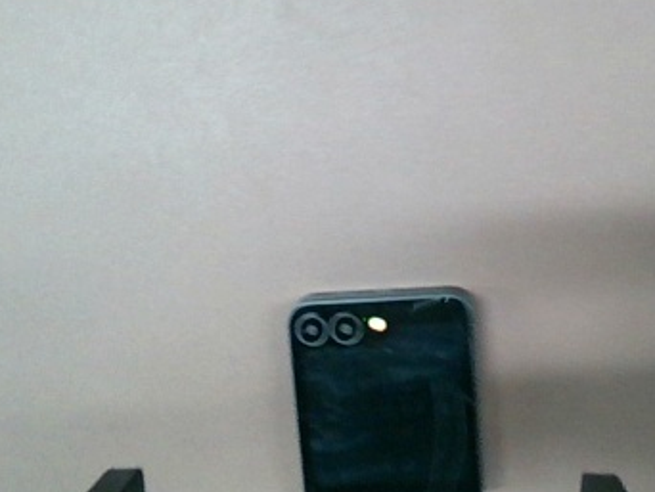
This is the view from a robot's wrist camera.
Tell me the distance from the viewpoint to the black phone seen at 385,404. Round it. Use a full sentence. Along the camera's viewing axis, the black phone seen at 385,404 is 29 centimetres out.
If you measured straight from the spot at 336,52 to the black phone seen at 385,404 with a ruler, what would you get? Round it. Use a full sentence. The segment joining the spot at 336,52 and the black phone seen at 385,404 has a length of 14 centimetres.
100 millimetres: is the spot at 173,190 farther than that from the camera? yes
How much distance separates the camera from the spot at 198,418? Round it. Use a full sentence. The depth of the spot at 198,418 is 32 centimetres.
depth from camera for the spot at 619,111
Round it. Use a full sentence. The z-distance from the camera to the spot at 619,111 is 27 centimetres.
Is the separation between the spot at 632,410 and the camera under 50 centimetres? yes
